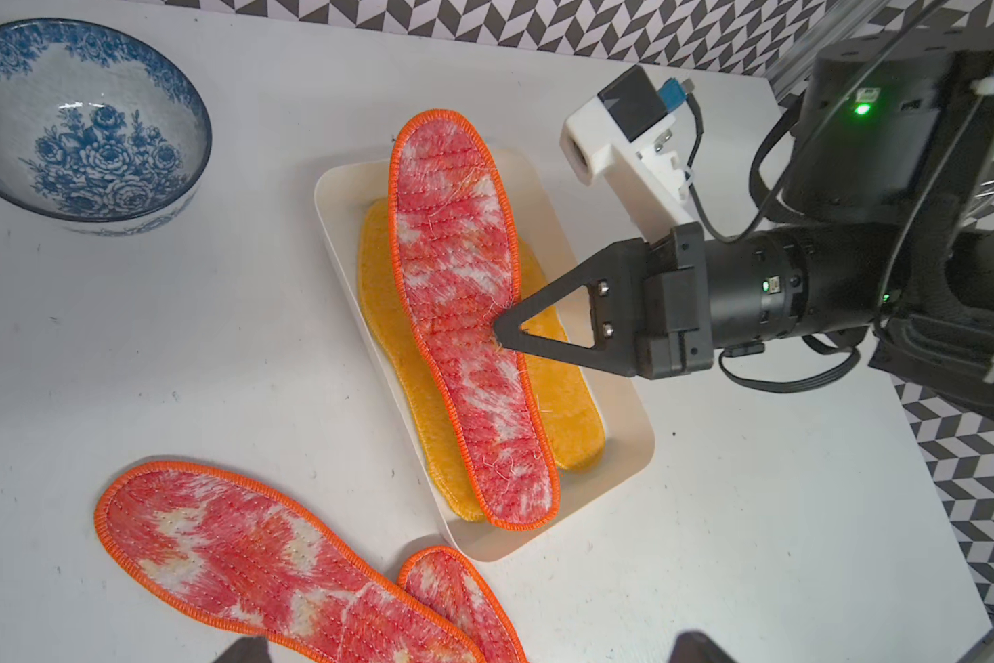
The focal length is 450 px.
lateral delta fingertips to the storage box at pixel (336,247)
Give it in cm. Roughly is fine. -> 8 centimetres left.
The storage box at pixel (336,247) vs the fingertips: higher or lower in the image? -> Higher.
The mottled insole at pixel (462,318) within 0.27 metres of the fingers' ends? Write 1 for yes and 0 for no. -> 1
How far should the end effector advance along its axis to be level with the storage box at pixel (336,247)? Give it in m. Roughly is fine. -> 0.29 metres.
